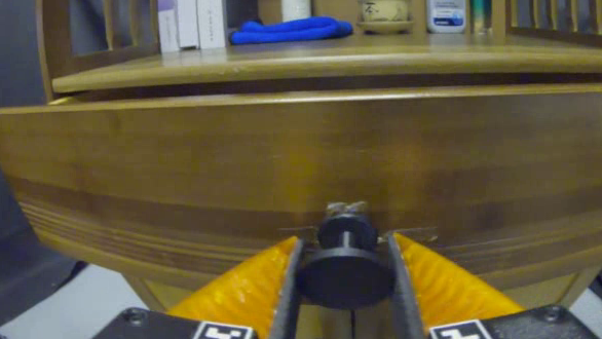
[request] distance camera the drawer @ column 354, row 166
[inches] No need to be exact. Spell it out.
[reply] Six inches
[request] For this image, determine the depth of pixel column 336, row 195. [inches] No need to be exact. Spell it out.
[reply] Six inches
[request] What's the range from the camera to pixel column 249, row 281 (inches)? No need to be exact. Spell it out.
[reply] Five inches
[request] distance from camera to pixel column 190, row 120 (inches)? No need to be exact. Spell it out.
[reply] Six inches
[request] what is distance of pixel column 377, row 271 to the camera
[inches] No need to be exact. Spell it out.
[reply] Five inches
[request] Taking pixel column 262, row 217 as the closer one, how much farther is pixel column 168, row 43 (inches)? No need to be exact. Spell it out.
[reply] Nine inches
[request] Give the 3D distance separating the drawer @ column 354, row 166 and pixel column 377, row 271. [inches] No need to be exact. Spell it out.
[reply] Two inches
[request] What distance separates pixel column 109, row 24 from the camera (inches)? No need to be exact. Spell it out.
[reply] Twelve inches
